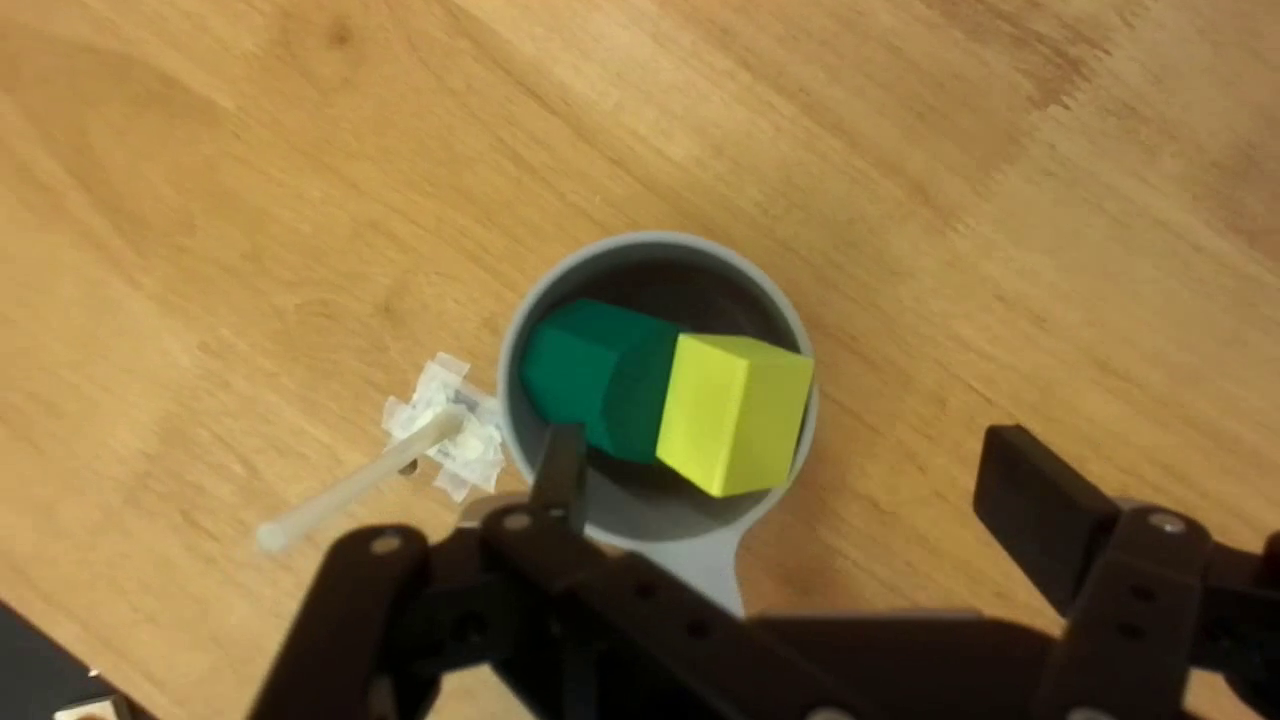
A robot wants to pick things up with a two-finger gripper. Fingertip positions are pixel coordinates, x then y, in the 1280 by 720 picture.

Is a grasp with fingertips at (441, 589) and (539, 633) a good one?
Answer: No

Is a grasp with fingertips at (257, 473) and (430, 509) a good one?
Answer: Yes

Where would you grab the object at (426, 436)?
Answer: [[298, 462], [396, 501]]

